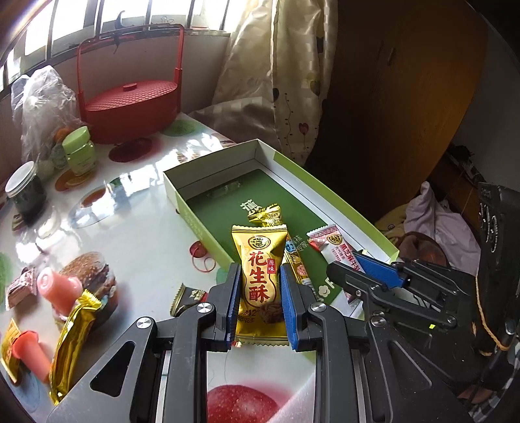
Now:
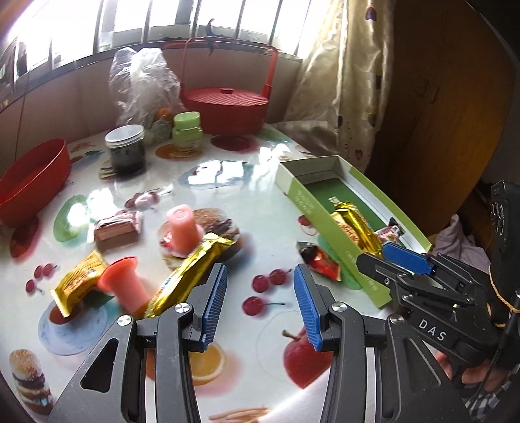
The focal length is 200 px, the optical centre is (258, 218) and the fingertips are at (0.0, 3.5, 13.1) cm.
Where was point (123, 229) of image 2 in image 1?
[25, 292]
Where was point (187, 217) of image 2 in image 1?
[50, 285]
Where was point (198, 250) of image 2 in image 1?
[68, 319]
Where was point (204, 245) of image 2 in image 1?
[74, 312]
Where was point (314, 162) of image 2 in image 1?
[226, 154]
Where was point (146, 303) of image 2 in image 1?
[48, 374]
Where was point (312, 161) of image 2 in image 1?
[223, 154]
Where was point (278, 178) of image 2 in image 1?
[168, 192]
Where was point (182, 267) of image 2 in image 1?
[58, 341]
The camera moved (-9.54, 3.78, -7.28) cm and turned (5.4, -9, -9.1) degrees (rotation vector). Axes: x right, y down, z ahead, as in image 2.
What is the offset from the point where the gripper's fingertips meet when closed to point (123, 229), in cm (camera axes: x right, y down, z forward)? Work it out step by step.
Same point in image 1: (25, 292)
Lens distortion: too large to triangulate
Estimated depth ~ 19.1 cm
Right of the camera ~ -15.3 cm
Down from the camera ~ 1.3 cm
From the fingertips = (right, down, depth) - fingertips = (-15.3, 1.3, 19.1) - (0.0, 3.5, 13.1) = (-15.3, -2.2, 6.0) cm
Would the fingertips close on that exact spot? no
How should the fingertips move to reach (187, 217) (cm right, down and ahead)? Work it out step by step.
Same point in image 1: (50, 285)
Lens distortion: too large to triangulate
Estimated depth ~ 18.0 cm
Right of the camera ~ -6.7 cm
Down from the camera ~ -0.1 cm
From the fingertips = (right, down, depth) - fingertips = (-6.7, -0.1, 18.0) - (0.0, 3.5, 13.1) = (-6.7, -3.6, 4.9) cm
Would the fingertips close on that exact spot? no
